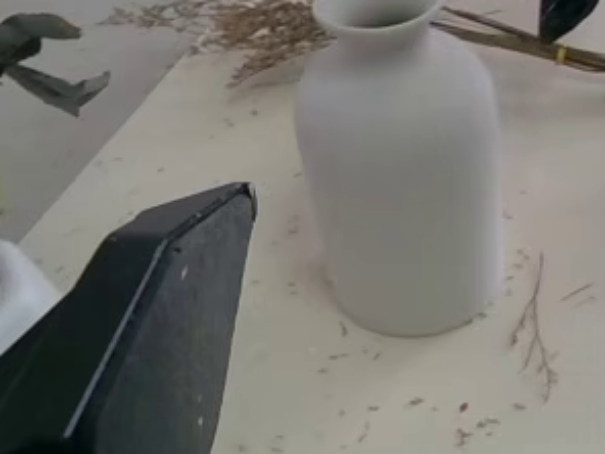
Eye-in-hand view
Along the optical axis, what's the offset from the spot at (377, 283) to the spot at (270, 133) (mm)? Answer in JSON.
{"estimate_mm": 146}
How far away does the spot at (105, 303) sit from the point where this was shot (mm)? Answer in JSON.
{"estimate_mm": 73}
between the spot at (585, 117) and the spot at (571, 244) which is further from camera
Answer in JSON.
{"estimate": "spot at (585, 117)"}
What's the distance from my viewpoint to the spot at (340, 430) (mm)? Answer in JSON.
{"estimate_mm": 314}
